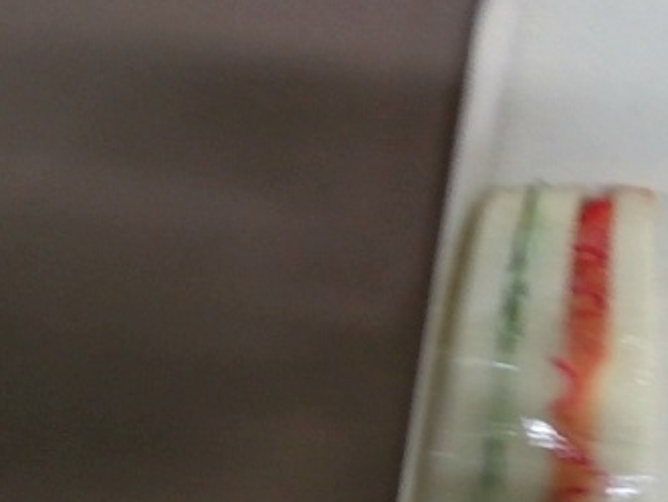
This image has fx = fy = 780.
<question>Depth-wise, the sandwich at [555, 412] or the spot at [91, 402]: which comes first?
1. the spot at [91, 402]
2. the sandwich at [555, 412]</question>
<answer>2</answer>
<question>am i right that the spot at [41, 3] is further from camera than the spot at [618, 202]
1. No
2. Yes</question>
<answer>2</answer>
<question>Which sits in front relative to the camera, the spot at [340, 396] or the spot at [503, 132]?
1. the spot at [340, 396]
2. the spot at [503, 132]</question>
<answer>2</answer>
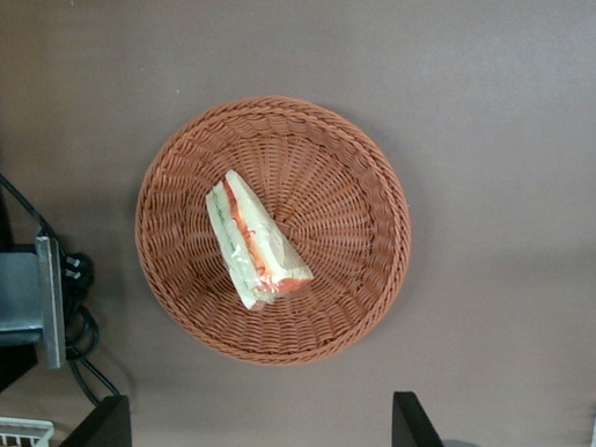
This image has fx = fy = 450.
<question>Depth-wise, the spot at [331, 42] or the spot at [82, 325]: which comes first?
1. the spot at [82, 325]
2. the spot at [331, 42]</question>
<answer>2</answer>
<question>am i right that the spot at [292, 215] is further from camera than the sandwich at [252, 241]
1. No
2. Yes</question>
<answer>2</answer>
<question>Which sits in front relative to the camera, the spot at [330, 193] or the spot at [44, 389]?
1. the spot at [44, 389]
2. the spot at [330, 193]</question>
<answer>2</answer>
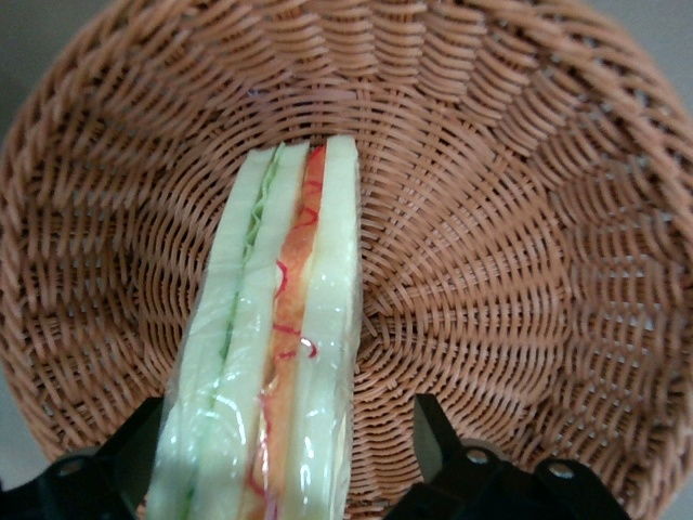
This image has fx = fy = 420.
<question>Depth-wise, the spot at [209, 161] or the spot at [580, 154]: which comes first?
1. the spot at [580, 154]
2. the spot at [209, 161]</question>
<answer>1</answer>
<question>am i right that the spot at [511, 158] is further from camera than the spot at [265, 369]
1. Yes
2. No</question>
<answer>1</answer>
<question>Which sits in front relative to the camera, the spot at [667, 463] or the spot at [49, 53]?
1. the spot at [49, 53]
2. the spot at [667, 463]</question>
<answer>2</answer>
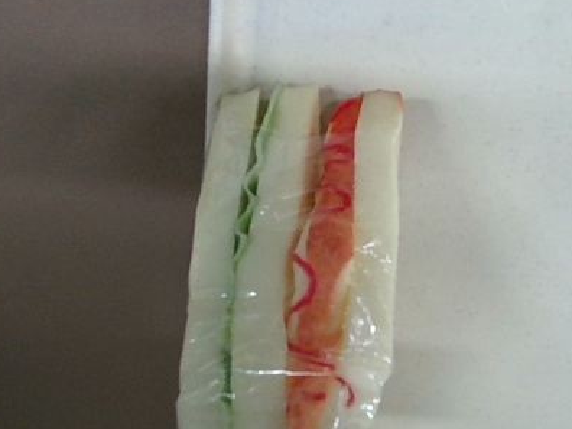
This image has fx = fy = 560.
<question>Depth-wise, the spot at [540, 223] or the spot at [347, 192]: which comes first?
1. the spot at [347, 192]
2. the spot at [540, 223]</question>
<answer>1</answer>
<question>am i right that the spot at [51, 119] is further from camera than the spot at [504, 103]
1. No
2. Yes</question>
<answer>2</answer>
